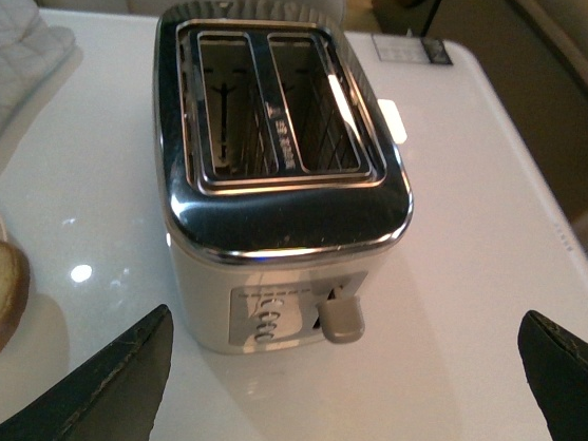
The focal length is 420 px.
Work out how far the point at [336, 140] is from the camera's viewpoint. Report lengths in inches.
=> That's 12.4 in.
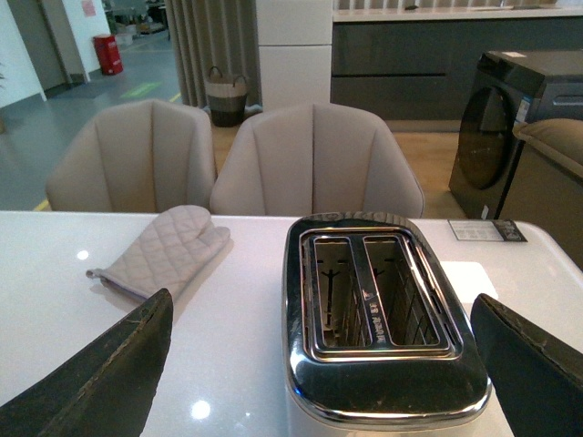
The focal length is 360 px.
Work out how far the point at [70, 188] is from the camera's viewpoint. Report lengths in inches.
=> That's 36.8 in.
